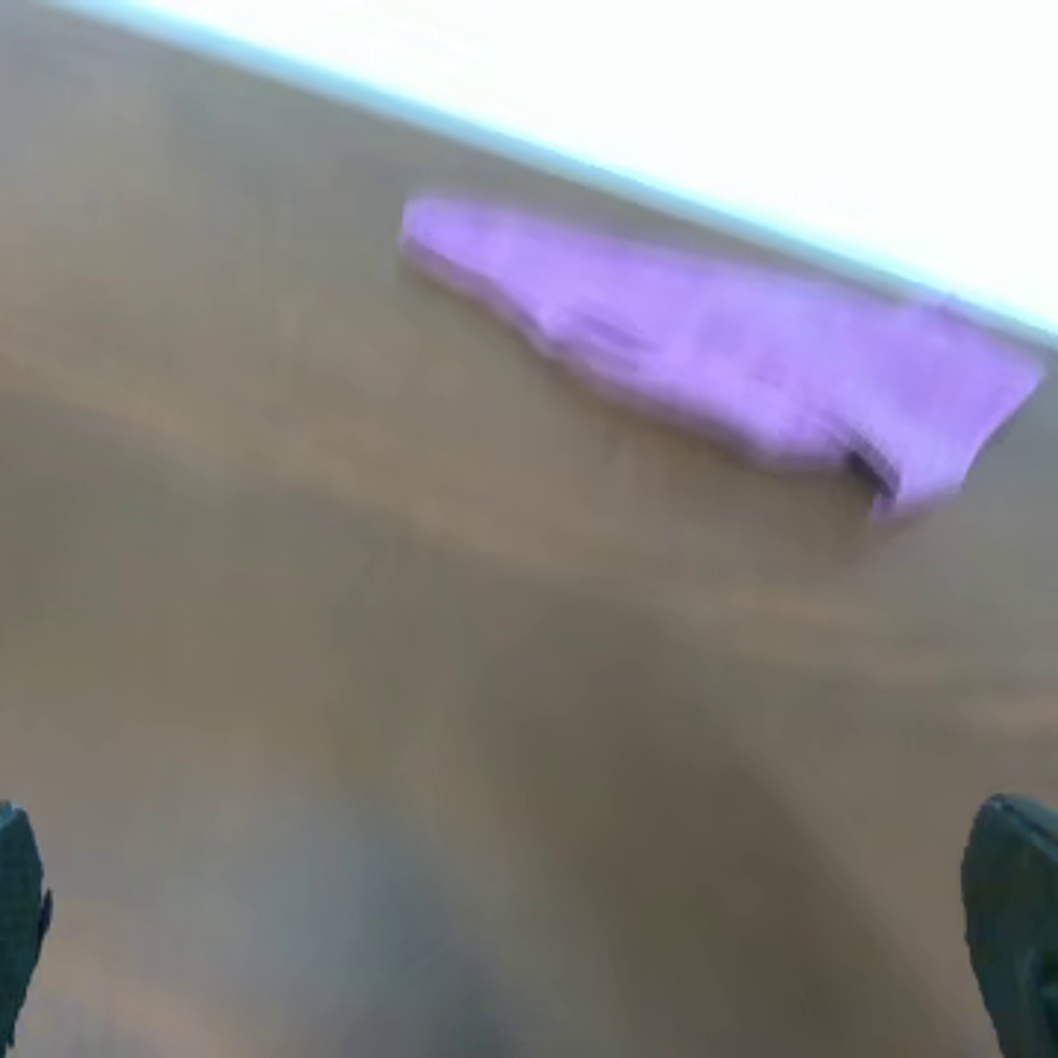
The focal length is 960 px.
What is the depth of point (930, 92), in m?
0.536
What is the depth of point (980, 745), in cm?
34.4
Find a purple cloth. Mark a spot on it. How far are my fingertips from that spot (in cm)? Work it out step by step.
Where the fingertips would meet: pixel (485, 875), depth ≈ 9.5 cm
Purple cloth: pixel (774, 357), depth ≈ 47.1 cm
Ahead = object depth − fingertip depth = 47.1 − 9.5 = 37.6 cm
Right of the fingertips ≈ 14.2 cm
Down from the fingertips ≈ -11.8 cm
Straight-line distance = √(ahead² + right² + down²) = √(37.6² + 14.2² + (-11.8)²) = 41.9 cm
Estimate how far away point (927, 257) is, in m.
0.592
